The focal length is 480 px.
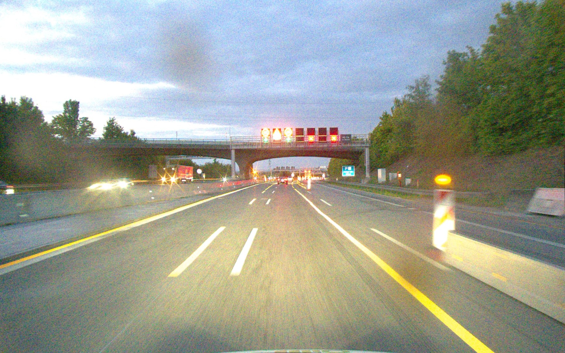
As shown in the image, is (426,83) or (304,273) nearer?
(304,273)

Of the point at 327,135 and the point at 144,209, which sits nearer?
the point at 144,209

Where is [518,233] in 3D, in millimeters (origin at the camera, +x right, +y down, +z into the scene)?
(6339, 1570, 13051)

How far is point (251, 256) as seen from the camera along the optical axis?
9006 millimetres

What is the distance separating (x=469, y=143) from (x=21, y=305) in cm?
4412

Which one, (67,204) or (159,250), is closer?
(159,250)

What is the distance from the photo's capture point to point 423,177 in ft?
160

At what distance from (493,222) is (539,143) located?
65.2ft

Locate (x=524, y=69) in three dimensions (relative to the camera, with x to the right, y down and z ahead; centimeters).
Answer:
(1617, -672, 3231)

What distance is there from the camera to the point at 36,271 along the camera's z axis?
7495 mm

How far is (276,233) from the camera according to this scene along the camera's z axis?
13.0 metres

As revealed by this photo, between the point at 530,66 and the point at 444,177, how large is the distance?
11.1 meters

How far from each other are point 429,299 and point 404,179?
51155 mm

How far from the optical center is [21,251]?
9.00 metres

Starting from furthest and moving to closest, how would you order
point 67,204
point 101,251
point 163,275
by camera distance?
1. point 67,204
2. point 101,251
3. point 163,275

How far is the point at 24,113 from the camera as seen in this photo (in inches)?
2909

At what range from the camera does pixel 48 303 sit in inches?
223

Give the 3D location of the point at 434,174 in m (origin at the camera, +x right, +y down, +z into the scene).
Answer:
(14.32, 0.09, 46.23)

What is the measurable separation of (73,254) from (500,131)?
36245mm

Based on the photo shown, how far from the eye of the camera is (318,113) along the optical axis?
7541 cm

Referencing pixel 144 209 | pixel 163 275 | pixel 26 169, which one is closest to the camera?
pixel 163 275

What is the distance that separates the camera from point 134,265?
8082 millimetres

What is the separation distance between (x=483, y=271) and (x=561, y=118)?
26914mm
